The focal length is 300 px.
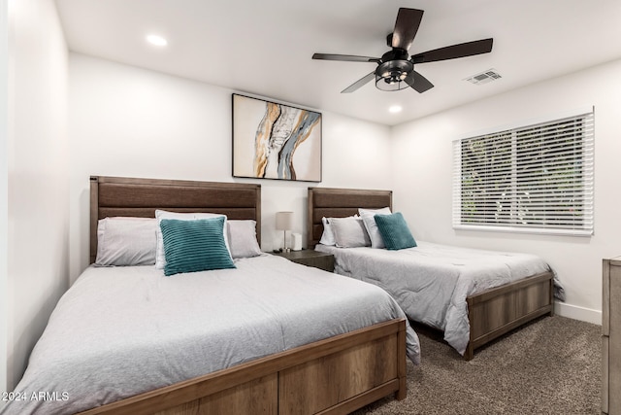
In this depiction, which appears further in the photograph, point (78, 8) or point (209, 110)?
point (209, 110)

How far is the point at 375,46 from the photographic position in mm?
2580

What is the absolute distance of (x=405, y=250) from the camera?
3.43m

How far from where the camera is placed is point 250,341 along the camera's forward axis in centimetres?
128

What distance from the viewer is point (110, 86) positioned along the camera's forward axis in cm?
280

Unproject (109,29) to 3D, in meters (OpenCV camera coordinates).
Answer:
(-1.57, -1.39, 2.33)

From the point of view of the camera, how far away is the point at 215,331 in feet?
4.05

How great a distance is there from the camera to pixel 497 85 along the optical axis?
3344 millimetres

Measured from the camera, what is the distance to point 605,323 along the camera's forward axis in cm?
151

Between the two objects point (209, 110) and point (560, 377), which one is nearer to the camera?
point (560, 377)

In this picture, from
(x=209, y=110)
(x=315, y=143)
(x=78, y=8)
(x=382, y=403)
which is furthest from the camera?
(x=315, y=143)

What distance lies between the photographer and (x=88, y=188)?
273 centimetres

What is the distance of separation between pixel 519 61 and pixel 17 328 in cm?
403

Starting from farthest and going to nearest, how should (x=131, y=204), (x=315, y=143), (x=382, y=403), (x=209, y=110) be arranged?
1. (x=315, y=143)
2. (x=209, y=110)
3. (x=131, y=204)
4. (x=382, y=403)

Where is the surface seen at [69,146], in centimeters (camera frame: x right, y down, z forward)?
(-214, -54, 264)

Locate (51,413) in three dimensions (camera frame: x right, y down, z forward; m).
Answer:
(-0.79, 0.63, 0.91)

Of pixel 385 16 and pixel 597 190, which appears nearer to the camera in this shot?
pixel 385 16

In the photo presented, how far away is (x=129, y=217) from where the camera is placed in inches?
108

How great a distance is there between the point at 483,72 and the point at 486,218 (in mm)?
1741

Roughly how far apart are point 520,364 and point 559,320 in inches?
50.2

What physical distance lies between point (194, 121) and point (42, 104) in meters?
1.61

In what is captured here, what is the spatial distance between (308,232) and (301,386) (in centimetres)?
259

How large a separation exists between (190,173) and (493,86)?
351 centimetres
